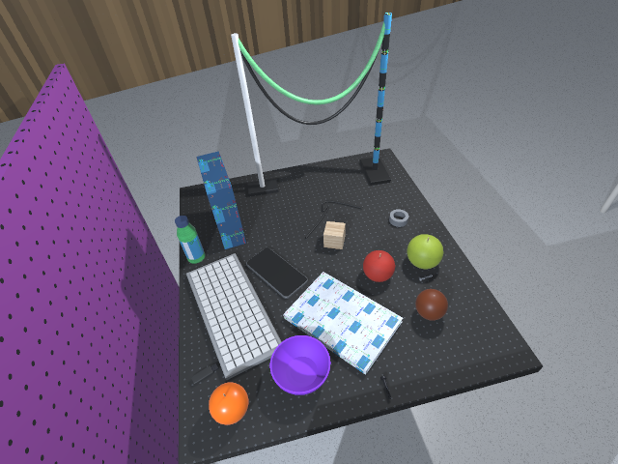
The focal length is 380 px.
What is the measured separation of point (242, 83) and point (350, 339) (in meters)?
0.647

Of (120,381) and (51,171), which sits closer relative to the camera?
(51,171)

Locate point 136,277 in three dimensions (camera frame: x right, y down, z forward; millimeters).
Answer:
(-490, 130, 1075)

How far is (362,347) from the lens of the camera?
0.771 m

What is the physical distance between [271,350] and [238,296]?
0.159 meters

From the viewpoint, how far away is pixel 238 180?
120.6cm

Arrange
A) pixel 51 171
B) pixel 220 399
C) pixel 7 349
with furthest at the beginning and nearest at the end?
pixel 51 171 > pixel 220 399 > pixel 7 349

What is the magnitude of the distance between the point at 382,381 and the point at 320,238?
40.6 cm

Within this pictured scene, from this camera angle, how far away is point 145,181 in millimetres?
2356

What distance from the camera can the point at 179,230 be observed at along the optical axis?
90.0cm

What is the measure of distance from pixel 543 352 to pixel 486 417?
1.210ft

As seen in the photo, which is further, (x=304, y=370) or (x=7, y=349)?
(x=304, y=370)

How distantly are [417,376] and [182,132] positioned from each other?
2.495 metres

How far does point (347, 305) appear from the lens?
0.842 meters

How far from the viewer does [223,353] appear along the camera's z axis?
2.555 ft

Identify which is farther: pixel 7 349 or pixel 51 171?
pixel 51 171

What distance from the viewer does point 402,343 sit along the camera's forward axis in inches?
31.08

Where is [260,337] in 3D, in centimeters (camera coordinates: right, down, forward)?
(-10.3, 22.3, 79.8)

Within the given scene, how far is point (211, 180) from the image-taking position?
2.920 ft

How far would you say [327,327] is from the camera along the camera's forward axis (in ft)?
2.650

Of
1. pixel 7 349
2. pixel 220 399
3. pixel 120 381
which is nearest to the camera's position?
pixel 7 349

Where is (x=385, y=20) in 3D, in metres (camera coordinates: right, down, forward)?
(0.177, -0.487, 0.874)

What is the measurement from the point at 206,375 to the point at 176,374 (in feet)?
1.904
